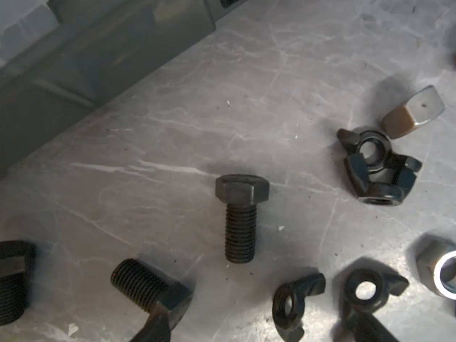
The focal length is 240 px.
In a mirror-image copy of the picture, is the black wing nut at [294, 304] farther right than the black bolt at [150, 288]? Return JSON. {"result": "no"}
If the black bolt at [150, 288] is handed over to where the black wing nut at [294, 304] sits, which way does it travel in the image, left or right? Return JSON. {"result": "right"}
